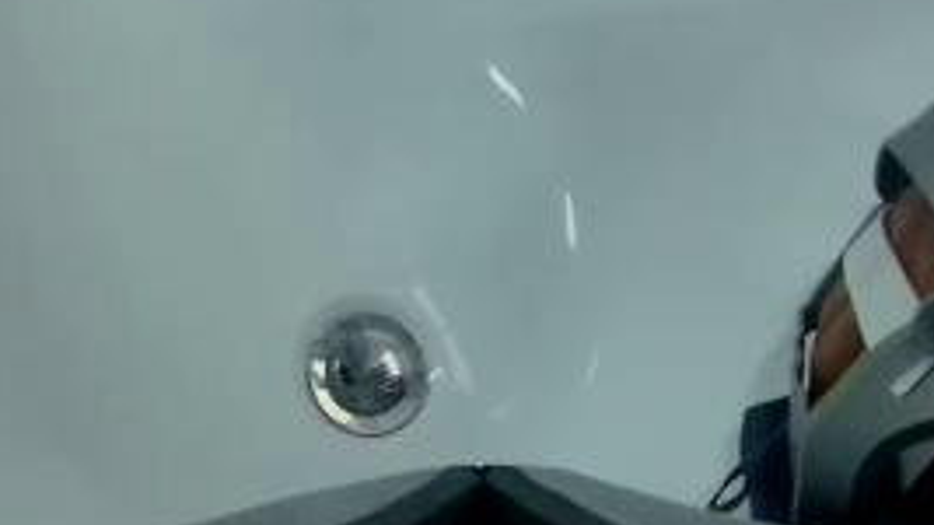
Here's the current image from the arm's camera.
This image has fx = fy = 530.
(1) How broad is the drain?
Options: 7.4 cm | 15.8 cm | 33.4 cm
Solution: 7.4 cm
